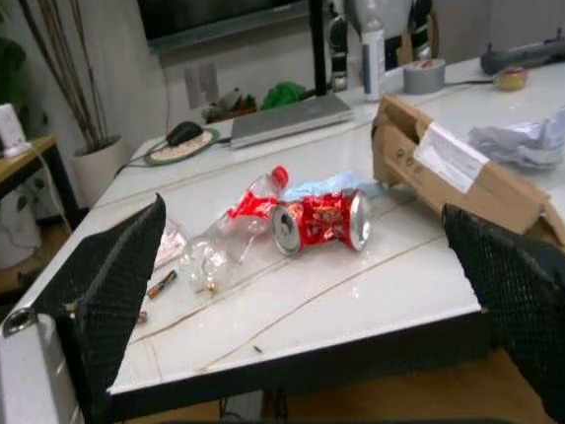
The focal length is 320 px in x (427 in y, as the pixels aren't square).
> Hey, which is nearer the camera, the bottle located at (238, 236) or the surface at (386, 408)?
bottle located at (238, 236)
> From this vantage point, how far off is the surface at (3, 237)? Give it in feet. Leave out the unit.
7.3
> please estimate depth for the surface at (170, 28)
Give it in feet. Leave out the unit.
7.5
> Estimate depth: the surface at (66, 17). Give it in feet. Leave out the unit.
7.4
> The bottle located at (238, 236) to the surface at (386, 408), how far? Give it in feet. Leave out the unit.
3.1
> Does the gap between the lens and the surface at (205, 58) exceed 4 feet?
yes
